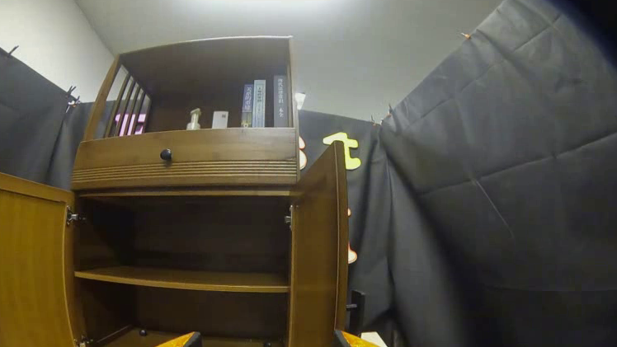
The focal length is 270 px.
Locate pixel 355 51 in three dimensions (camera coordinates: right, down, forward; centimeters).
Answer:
(40.8, -113.6, 193.3)

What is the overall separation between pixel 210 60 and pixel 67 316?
3.190 feet

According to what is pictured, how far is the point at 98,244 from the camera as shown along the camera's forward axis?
1.755ft

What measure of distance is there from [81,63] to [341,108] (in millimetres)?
2071

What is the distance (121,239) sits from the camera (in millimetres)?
668

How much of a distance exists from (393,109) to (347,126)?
317mm

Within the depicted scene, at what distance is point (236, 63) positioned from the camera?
0.83 metres

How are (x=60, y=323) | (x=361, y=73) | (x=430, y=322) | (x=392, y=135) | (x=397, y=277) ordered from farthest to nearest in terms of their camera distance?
(x=361, y=73) > (x=392, y=135) > (x=397, y=277) > (x=430, y=322) > (x=60, y=323)

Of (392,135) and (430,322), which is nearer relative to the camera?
(430,322)

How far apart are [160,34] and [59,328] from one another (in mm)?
2295

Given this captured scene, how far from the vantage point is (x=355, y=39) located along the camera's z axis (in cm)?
184.7

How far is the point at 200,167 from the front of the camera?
527 mm

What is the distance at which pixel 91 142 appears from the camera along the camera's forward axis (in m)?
0.51

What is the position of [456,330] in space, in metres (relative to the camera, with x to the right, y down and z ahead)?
(0.571, 0.582, 0.688)

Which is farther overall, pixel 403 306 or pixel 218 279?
pixel 403 306

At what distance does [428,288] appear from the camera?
91.1 cm

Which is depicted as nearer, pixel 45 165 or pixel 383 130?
pixel 45 165

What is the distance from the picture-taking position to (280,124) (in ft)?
2.42

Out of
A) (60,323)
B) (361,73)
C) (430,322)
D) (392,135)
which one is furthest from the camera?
(361,73)

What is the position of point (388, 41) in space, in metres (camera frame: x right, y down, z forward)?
(0.674, -1.236, 1.846)

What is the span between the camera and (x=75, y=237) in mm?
436

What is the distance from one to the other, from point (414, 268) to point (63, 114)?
6.610 feet

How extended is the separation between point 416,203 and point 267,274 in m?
0.78
